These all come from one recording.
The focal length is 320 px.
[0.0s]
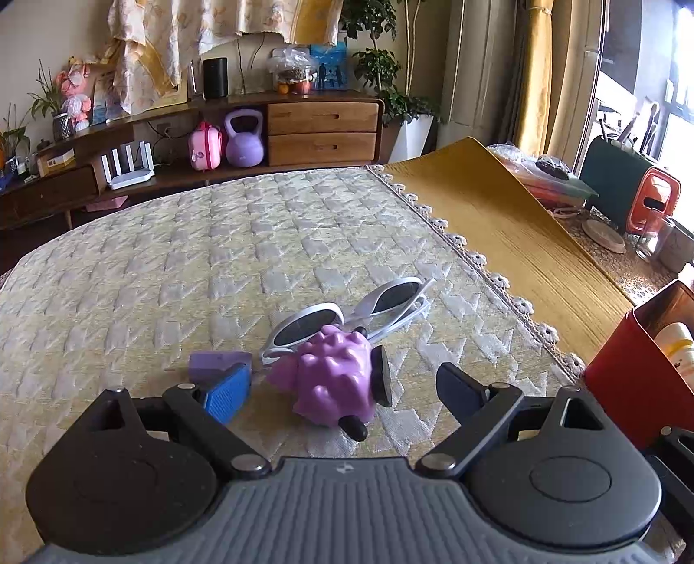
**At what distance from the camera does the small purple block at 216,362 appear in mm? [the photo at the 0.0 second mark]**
Close to 174 mm.

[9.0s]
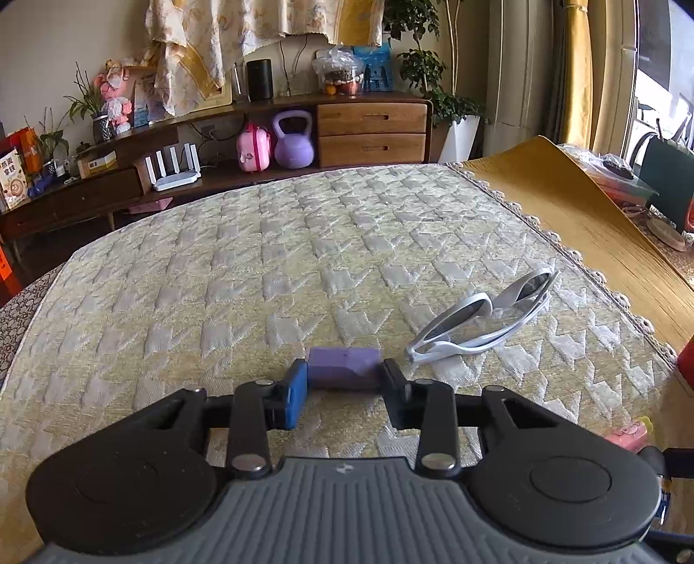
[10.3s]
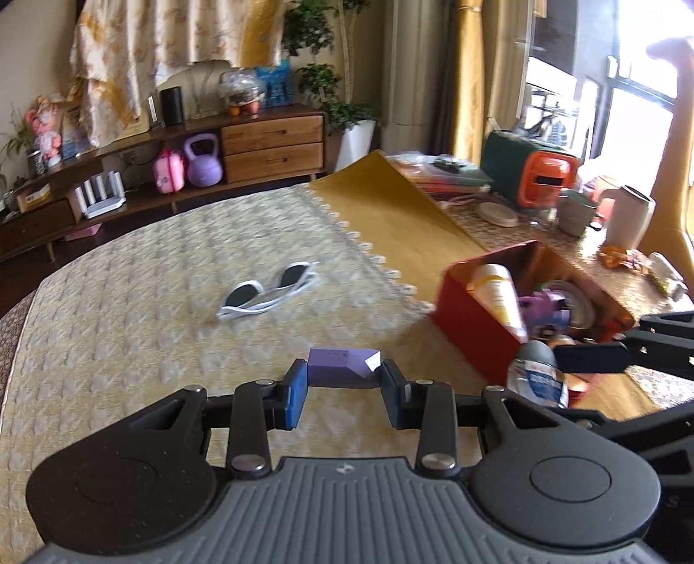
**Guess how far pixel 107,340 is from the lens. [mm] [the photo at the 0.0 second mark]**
Pixel 107,340 sits about 194 mm away.

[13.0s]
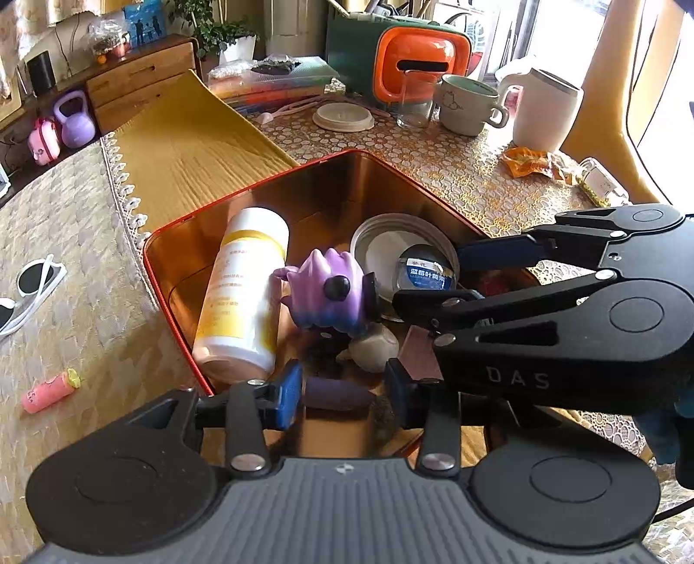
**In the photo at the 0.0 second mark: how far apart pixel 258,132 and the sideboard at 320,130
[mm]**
Roughly 275 mm in a straight line.

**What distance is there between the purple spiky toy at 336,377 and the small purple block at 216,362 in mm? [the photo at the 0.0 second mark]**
approx 77 mm

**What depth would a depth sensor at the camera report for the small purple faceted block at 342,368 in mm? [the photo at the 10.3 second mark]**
I'd estimate 144 mm.

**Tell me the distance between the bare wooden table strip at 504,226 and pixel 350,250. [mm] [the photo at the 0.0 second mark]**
It's about 210 mm.

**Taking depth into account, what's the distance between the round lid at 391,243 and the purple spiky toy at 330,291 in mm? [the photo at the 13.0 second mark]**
roughly 86 mm

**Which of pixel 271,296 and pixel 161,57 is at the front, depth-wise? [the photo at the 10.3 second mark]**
Pixel 271,296 is closest.

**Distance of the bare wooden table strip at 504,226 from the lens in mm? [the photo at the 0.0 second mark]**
It's roughly 366 mm from the lens.

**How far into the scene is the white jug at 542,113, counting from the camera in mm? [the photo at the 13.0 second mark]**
Depth: 349 mm.

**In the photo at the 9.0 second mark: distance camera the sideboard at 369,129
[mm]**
1314 mm from the camera.

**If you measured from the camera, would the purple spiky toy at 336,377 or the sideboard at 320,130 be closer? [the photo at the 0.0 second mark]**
Looks like the purple spiky toy.

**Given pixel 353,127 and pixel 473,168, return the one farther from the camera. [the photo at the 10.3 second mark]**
I think pixel 353,127.

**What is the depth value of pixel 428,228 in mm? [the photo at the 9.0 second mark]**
296 mm.

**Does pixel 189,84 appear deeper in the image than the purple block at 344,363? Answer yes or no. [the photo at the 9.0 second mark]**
yes

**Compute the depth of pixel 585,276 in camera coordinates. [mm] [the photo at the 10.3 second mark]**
Pixel 585,276 sits about 320 mm away.

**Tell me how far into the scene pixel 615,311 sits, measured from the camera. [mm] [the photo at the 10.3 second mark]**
Its depth is about 282 mm.

